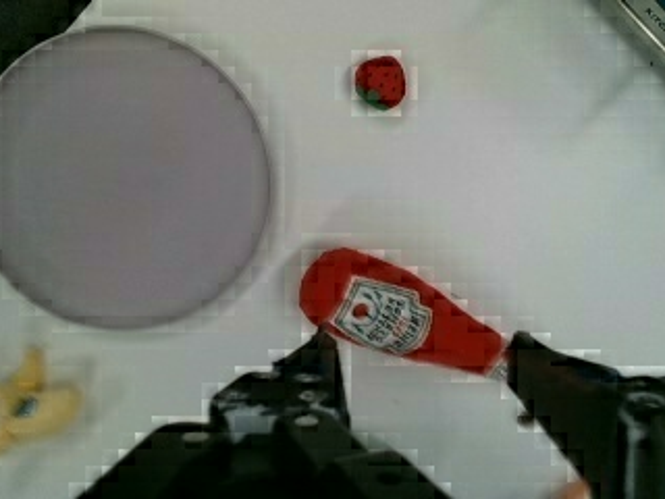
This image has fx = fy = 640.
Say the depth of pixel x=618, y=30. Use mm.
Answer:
568 millimetres, roughly.
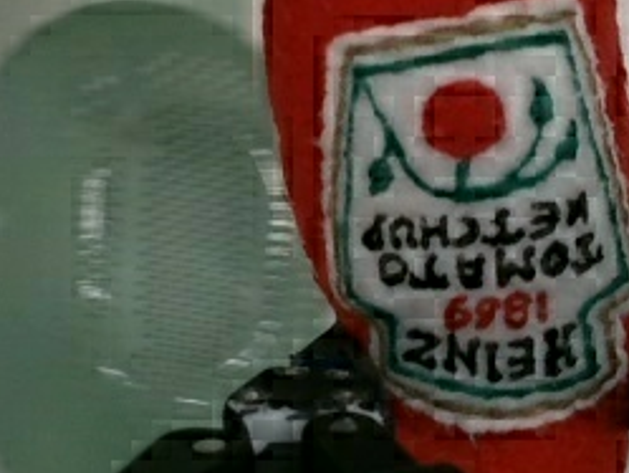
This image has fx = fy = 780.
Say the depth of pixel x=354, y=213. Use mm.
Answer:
144 millimetres, roughly.
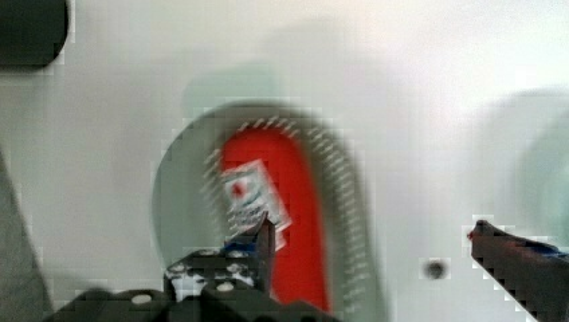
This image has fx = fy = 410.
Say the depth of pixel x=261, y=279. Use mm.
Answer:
112 millimetres, roughly.
